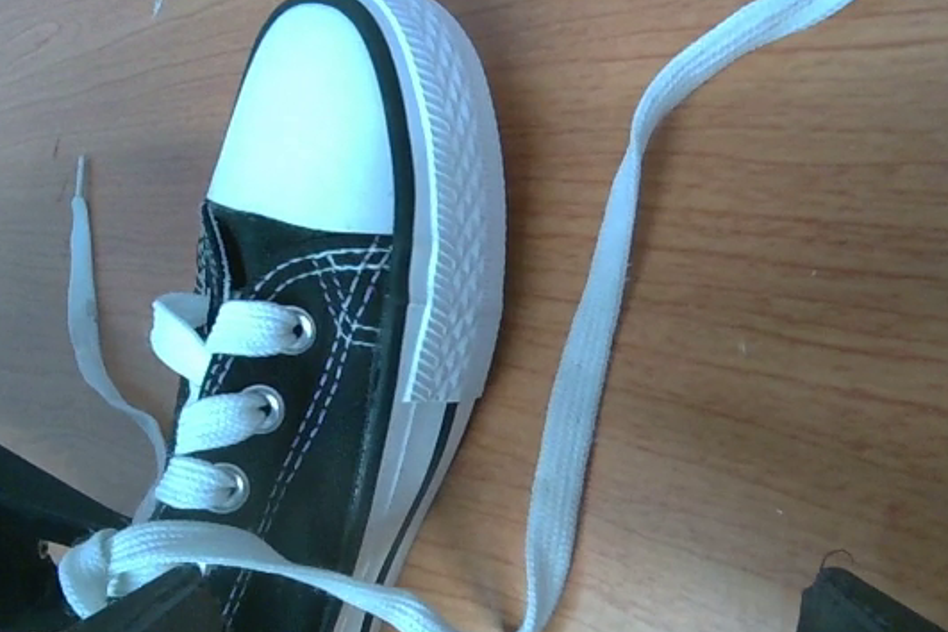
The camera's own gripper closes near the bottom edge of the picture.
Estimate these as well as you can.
Q1. remaining gripper advance to the knot?
A1. 2.9 cm

Q2. Would you need to slide right to line up with the knot? Reply YES or NO.
A2. NO

